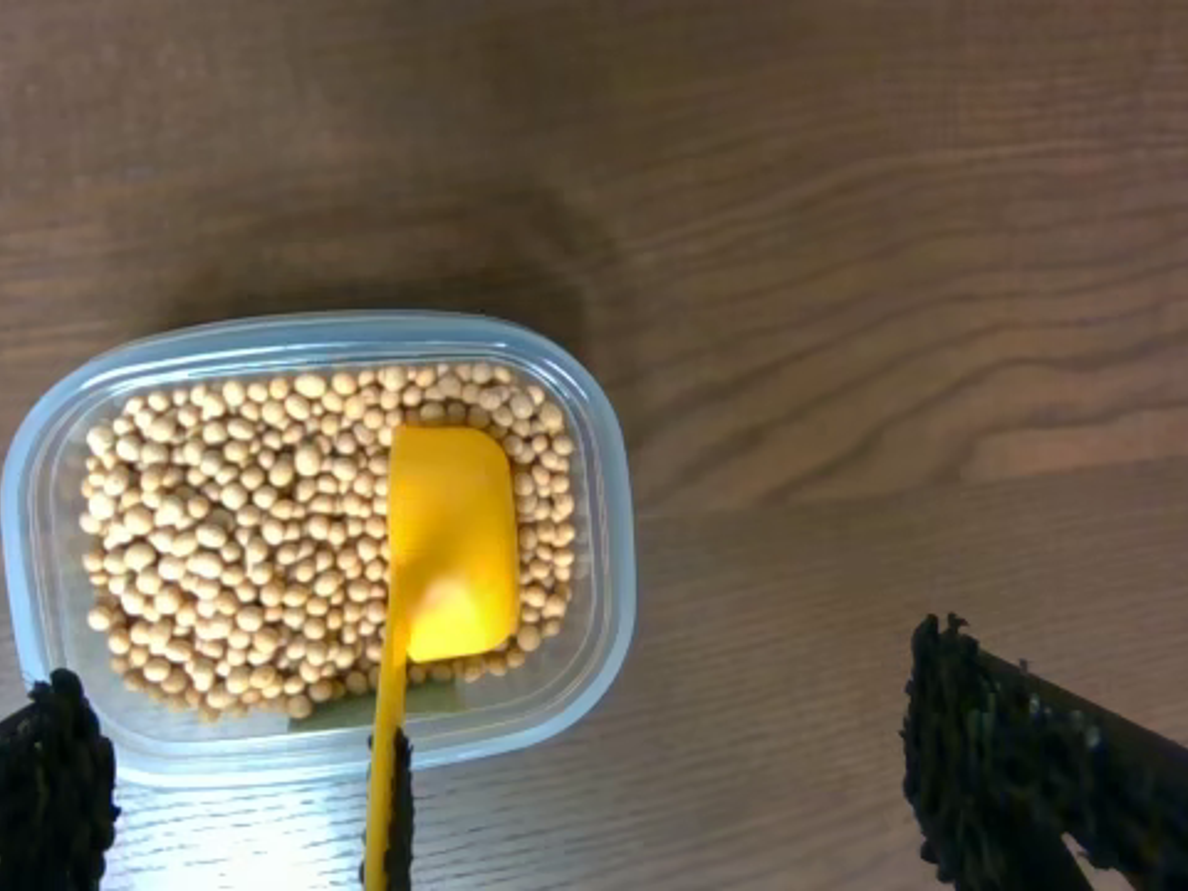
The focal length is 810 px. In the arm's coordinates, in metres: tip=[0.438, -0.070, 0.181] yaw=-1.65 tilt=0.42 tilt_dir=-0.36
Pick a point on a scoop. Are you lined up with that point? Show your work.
Scoop: pixel (449, 496)
Where the gripper would land: (423, 565)
Gap right in the picture: about 0.007 m
Gap up in the picture: about 0.018 m
Picture right, in the arm's axes = (cos(yaw), sin(yaw)) = (cos(-1.65), sin(-1.65)) = (-0.079, -0.997)
Picture up, in the arm's axes = (-sin(yaw), cos(yaw)) = (0.997, -0.079)
Move = gap right * picture right + gap up * picture up = 0.007 * (-0.079, -0.997) + 0.018 * (0.997, -0.079) = (0.017, -0.008) m
New position = tip + move = (0.438, -0.070) + (0.017, -0.008) = (0.455, -0.078) m
Distance to move = sqrt(0.017^2 + (-0.008)^2) = 0.019 m
Lined up (within 0.02 m)? 0.019 < 0.02, so yes
